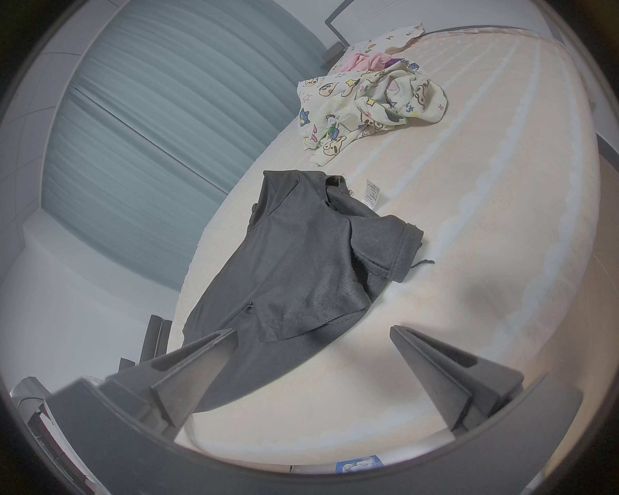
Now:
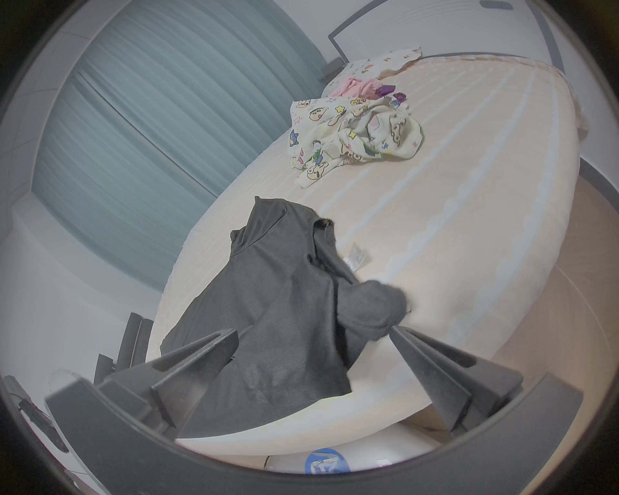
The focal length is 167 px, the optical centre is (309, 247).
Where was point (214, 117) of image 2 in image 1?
[218, 115]
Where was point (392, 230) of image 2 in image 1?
[437, 193]
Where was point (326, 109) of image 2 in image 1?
[336, 84]
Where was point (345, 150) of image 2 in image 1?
[365, 118]
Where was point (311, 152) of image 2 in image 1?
[325, 128]
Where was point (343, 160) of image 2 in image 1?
[363, 132]
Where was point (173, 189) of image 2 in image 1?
[183, 191]
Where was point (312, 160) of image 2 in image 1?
[327, 136]
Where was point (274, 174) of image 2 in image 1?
[286, 160]
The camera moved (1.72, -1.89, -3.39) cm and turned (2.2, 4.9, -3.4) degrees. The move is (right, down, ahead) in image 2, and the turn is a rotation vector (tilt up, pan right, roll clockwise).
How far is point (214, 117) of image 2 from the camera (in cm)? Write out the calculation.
In image 1: (218, 115)
Lens distortion: too large to triangulate
Depth by eye: about 111.0 cm
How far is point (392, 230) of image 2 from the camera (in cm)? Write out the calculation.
In image 1: (437, 193)
Lens distortion: too large to triangulate
Depth by eye: about 17.0 cm
